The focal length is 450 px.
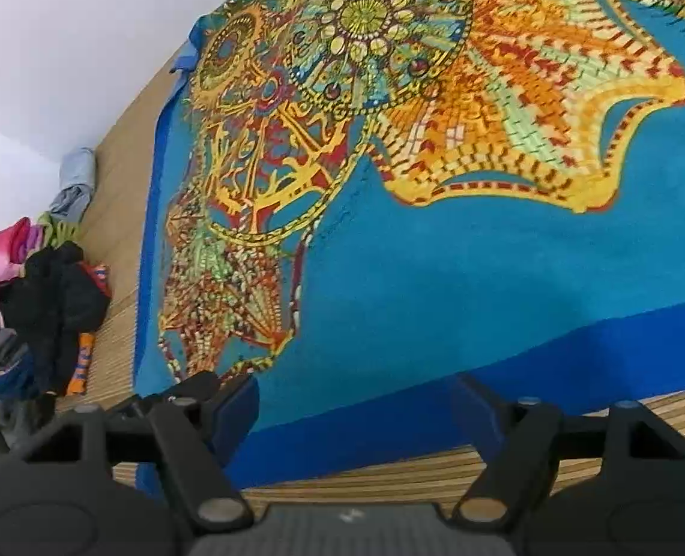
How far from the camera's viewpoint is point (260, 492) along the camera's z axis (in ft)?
0.858

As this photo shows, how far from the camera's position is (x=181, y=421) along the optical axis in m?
0.090

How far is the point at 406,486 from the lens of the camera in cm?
20.4

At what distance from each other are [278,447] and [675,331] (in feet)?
0.745

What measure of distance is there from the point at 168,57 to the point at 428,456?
2.648 feet

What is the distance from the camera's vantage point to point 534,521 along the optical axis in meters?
0.053

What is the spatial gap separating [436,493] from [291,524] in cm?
16.2

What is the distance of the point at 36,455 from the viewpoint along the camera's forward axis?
2.77 inches

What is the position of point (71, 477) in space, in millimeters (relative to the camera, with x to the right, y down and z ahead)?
(-47, 33, 60)

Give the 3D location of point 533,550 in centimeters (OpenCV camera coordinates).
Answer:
(2.5, 3.6, 4.7)

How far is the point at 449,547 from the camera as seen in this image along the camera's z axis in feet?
0.162

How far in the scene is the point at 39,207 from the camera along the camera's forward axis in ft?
3.287

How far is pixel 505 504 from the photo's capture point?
2.30 inches

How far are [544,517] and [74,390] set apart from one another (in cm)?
66.8

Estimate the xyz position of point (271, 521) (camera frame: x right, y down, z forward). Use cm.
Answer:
(-1.0, 3.4, 5.6)

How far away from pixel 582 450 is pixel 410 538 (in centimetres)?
5.5

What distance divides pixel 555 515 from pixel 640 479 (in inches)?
0.77

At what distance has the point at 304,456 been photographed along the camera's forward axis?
0.816ft
